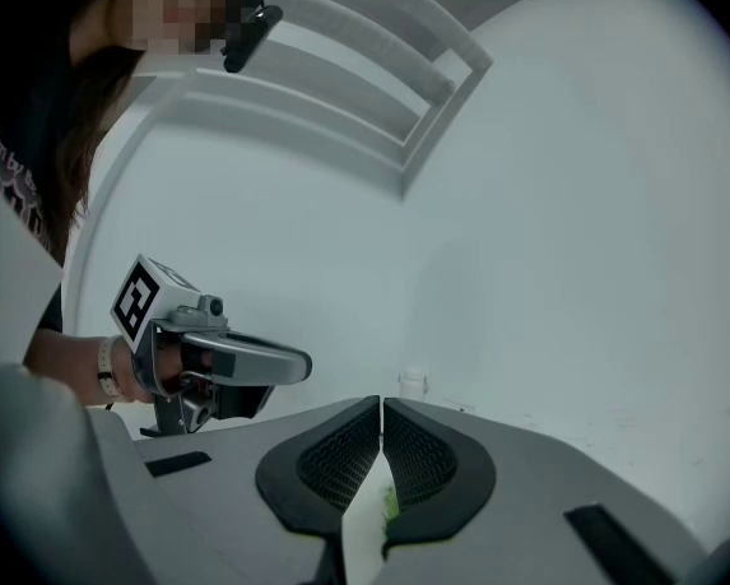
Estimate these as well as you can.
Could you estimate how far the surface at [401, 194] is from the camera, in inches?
28.4in or so.
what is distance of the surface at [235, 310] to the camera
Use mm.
Close to 408mm.
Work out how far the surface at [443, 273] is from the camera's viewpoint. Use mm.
About 490mm from the camera.
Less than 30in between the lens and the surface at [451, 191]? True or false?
True.
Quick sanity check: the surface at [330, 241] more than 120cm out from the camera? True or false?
False.
